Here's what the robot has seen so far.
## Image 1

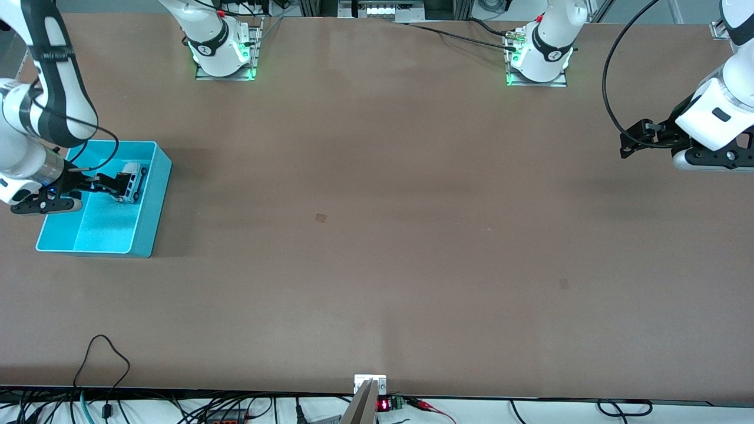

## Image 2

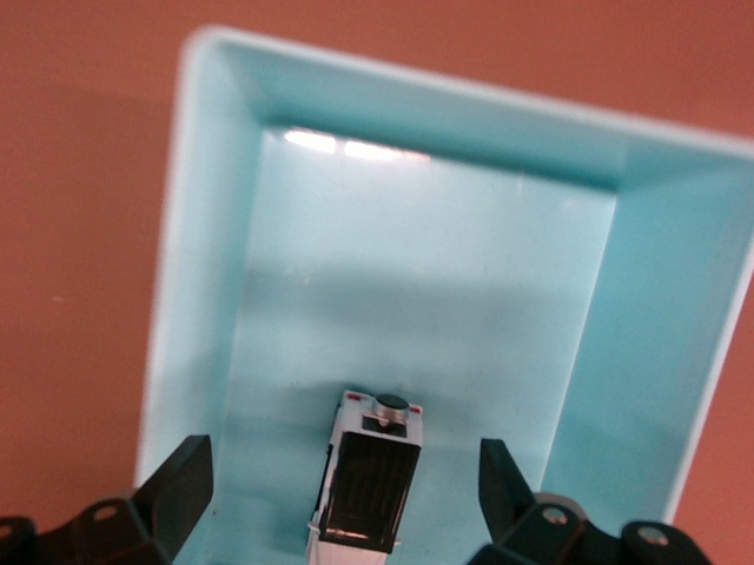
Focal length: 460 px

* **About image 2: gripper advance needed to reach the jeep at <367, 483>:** 8.2 cm
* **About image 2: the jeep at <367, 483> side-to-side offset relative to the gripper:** right 0.5 cm
